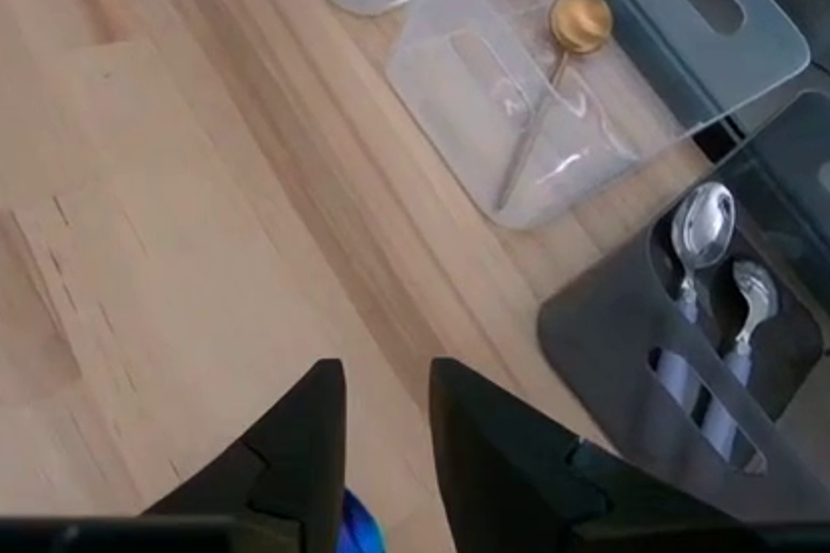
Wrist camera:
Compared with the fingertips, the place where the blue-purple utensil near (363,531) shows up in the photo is lower.
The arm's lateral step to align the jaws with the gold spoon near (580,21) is 13.7 centimeters to the right.
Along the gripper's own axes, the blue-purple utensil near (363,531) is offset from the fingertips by 0.1 centimeters to the left, 10.5 centimeters down and 8.0 centimeters forward.
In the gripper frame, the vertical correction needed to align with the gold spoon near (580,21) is 6.0 centimeters up.
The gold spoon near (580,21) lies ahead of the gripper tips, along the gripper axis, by 32.3 centimeters.
